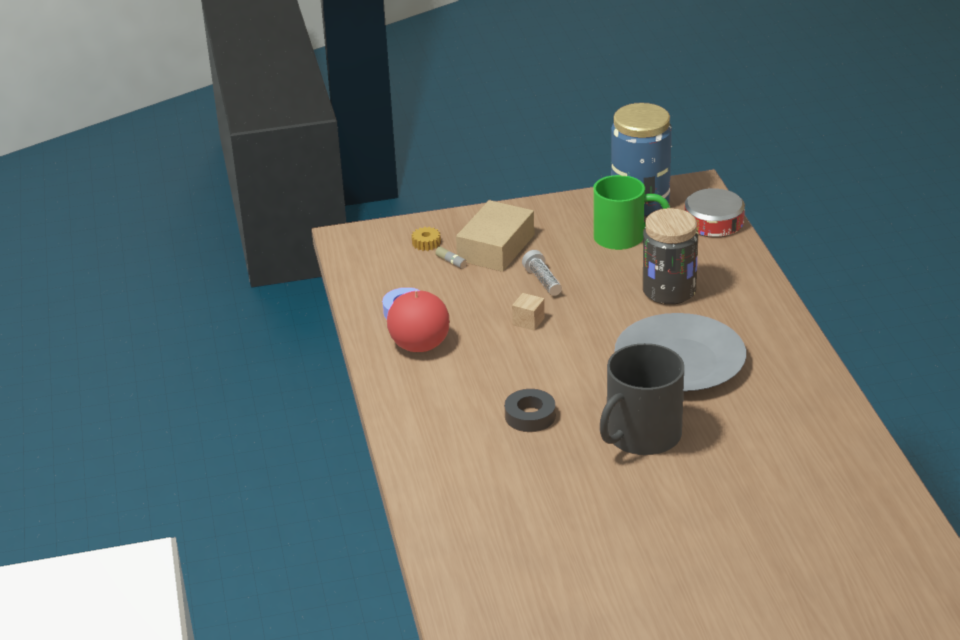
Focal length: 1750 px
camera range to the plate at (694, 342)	228 cm.
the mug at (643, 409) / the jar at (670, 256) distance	31 cm.
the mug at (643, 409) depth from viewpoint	206 cm.
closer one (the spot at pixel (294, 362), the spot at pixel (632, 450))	The spot at pixel (632, 450).
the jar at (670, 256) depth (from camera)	230 cm.
